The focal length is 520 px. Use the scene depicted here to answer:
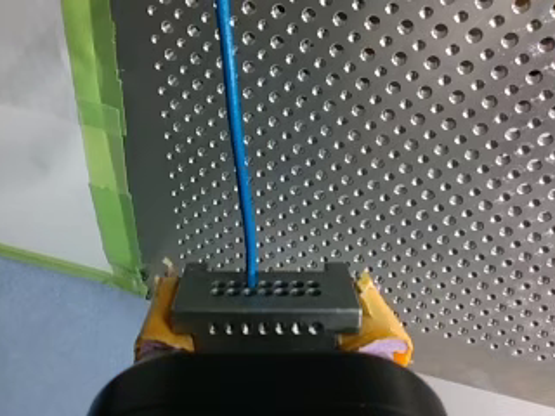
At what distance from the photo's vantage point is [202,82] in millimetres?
389

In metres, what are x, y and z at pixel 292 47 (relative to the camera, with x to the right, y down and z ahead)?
(0.010, -0.107, 0.352)

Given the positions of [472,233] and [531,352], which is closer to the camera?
[472,233]

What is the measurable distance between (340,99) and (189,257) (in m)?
0.235

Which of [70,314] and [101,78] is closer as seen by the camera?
[101,78]

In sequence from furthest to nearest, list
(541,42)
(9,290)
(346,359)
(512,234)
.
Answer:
(9,290) > (512,234) > (541,42) > (346,359)

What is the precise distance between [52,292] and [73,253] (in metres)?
0.105

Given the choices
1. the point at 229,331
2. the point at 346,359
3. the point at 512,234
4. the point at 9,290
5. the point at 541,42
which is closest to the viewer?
the point at 346,359

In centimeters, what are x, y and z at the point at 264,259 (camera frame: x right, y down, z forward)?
(-1.2, 4.8, 48.7)

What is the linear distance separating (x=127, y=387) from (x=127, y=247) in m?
0.474

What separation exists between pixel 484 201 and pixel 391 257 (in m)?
0.090

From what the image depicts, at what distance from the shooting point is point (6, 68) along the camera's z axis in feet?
1.436

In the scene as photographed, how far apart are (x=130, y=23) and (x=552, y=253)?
1.151ft

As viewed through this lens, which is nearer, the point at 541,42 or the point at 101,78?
the point at 541,42

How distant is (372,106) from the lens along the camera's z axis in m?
0.362

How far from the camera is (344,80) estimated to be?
35.7cm

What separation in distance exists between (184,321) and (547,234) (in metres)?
0.350

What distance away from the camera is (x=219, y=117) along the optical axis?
1.320 ft

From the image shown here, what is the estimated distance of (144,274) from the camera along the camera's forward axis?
1.820ft

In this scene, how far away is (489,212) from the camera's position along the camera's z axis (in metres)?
0.389

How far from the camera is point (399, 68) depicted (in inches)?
13.44

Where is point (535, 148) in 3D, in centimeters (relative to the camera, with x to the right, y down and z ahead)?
(16.8, -3.9, 35.0)

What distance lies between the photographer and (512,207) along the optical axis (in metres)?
0.386
